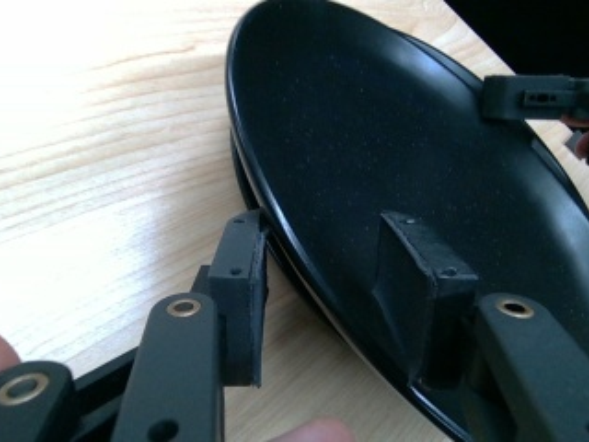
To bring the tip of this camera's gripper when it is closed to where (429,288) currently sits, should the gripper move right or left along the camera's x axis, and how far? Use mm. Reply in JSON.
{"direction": "right", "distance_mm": 17}

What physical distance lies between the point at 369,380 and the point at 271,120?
11.5 centimetres

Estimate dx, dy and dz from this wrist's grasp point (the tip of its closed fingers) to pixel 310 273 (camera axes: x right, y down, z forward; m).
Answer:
(-0.004, 0.005, -0.018)

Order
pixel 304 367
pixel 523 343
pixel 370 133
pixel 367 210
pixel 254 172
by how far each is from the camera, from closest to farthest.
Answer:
pixel 523 343
pixel 254 172
pixel 304 367
pixel 367 210
pixel 370 133

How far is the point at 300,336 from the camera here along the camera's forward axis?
16.2 cm

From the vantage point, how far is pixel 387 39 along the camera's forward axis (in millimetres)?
228

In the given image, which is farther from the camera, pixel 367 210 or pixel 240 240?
pixel 367 210

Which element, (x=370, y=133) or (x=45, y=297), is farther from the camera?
(x=370, y=133)

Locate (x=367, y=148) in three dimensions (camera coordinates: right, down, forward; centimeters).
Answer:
(3.6, -3.6, 19.8)

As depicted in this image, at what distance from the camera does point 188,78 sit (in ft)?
0.68

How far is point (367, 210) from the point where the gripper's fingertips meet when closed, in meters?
0.07

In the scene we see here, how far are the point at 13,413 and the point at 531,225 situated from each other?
236mm

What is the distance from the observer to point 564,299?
0.643 ft

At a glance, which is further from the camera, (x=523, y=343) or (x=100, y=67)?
(x=100, y=67)

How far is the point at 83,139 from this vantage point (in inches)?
6.44

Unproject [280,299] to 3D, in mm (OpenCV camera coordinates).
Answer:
(-6, 33, 166)

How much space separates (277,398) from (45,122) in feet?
0.47

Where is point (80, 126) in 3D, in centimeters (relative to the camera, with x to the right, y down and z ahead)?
(-9.0, -4.0, 16.6)

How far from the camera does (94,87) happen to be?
0.586 feet

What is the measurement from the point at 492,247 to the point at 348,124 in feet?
0.31

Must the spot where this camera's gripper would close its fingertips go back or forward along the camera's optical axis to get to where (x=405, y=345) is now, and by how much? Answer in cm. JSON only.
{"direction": "back", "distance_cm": 2.8}

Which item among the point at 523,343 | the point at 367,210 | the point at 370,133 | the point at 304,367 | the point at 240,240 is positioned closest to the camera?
the point at 523,343

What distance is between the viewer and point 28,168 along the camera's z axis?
148 mm

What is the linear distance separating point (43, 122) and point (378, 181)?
147 millimetres

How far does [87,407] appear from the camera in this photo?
6.3 centimetres

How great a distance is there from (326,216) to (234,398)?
0.07 meters

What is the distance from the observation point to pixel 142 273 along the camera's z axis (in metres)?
0.15
